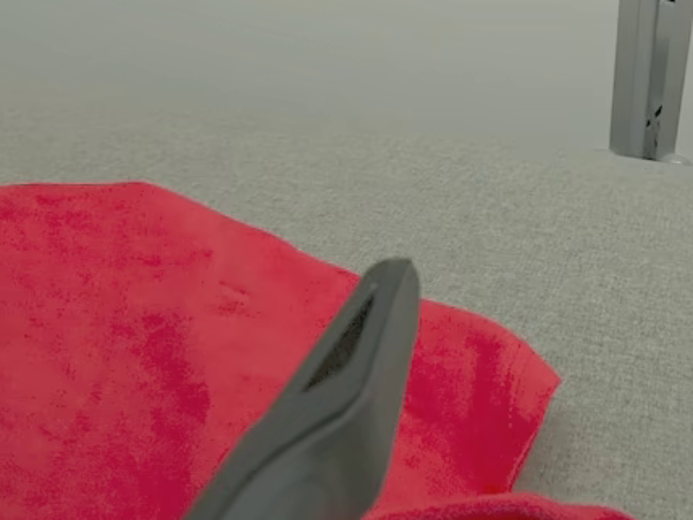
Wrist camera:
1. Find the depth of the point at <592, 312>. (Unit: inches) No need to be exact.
roughly 12 in
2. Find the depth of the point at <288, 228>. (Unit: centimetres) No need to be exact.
roughly 36 cm
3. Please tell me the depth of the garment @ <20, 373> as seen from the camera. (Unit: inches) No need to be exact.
roughly 10 in
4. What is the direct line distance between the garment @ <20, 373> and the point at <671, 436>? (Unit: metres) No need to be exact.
roughly 0.19 m
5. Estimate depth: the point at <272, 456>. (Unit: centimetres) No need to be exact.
roughly 8 cm
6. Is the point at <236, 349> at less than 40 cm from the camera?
yes
